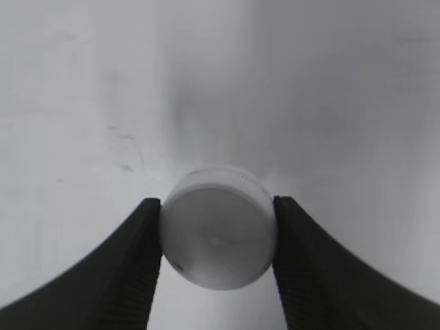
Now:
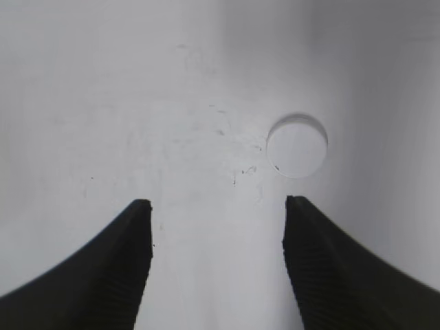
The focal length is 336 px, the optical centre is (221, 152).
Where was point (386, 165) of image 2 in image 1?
[369, 215]
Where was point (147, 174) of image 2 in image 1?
[23, 224]
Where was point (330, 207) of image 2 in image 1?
hidden
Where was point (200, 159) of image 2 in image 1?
[102, 202]
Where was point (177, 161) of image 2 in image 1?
[67, 205]
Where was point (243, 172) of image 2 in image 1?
hidden
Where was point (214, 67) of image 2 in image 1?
[116, 65]
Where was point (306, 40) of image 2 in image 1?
[253, 28]
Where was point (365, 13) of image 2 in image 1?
out of view
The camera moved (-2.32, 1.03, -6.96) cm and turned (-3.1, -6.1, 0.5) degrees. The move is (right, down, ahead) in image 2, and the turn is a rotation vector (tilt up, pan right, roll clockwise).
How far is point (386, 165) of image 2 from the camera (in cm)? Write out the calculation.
Same point in image 1: (369, 215)
Lens distortion: small
With the camera's turn undone = (369, 215) rotated by (3.1, 6.1, -0.5) degrees = (413, 198)
Disparity in y = 198 − 165 = 33 px
Pixels from centre = 198 − 152 = 46 px
Depth = (focal length × move down − pixels from centre × move ahead) / disparity = (336 × 1.03 − 46 × (-6.96)) / 33 = (346.08 − (-320.16)) / 33 = 666.24 / 33 = 20.2 cm
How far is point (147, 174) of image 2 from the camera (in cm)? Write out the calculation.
Same point in image 1: (23, 224)
Lens distortion: small
With the camera's turn undone = (23, 224) rotated by (3.1, 6.1, -0.5) degrees = (71, 203)
Disparity in x = 71 − 147 = -76 px
Pixels from centre = 71 − 221 = -150 px
Depth = (focal length × move right − pixels from centre × move ahead) / disparity = (336 × (-2.32) − (-150) × (-6.96)) / (-76) = (-779.52 − 1044) / (-76) = -1823.52 / (-76) = 24.0 cm
